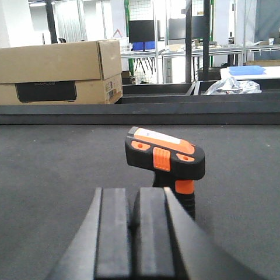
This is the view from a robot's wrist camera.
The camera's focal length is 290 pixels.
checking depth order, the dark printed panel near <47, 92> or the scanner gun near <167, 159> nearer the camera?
The scanner gun is closer.
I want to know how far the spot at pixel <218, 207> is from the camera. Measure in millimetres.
I'd say 534 mm.
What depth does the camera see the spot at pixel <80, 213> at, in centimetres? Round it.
Roughly 55 cm from the viewpoint.
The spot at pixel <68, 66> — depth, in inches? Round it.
Looks like 41 in.
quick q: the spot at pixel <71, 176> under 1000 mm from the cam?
yes
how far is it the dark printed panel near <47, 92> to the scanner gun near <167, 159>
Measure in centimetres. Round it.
Estimated: 88 cm.
